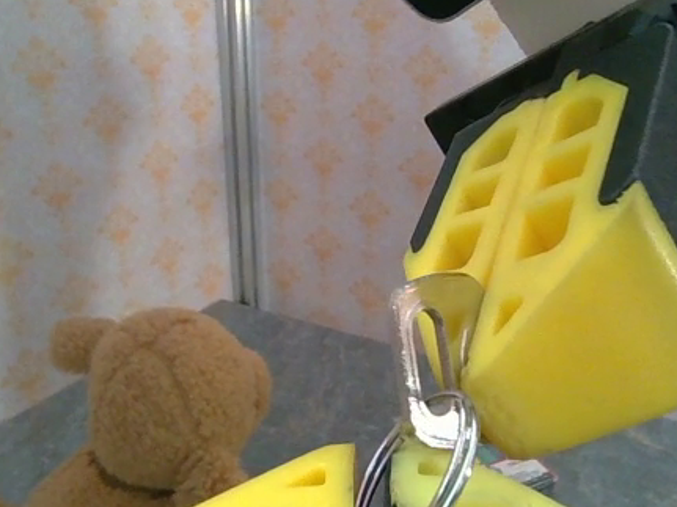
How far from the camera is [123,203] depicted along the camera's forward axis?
747 mm

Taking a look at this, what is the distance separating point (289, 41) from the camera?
807 mm

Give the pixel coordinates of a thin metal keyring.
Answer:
[465, 451]

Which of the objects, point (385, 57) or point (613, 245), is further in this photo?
point (385, 57)

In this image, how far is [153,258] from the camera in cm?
80.4

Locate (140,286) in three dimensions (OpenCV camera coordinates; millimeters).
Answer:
(-249, 41, 794)

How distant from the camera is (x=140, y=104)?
73.9 cm

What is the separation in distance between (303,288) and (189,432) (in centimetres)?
56.3

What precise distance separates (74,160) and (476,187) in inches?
25.55

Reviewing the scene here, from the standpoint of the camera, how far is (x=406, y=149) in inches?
30.35

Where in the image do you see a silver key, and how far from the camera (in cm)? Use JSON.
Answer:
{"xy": [424, 338], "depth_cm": 9.3}

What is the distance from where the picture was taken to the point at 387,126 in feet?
2.542

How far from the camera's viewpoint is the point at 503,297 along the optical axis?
0.090 m

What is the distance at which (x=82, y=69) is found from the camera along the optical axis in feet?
2.183

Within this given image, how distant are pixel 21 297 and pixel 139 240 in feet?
0.523

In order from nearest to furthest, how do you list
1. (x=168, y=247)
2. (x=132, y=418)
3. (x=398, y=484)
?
(x=398, y=484) → (x=132, y=418) → (x=168, y=247)

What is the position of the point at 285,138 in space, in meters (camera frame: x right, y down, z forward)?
(-0.073, -0.159, 0.856)

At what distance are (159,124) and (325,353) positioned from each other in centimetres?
35.0

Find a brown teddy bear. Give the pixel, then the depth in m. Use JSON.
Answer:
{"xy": [143, 449], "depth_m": 0.366}

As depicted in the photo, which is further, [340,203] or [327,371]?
[340,203]
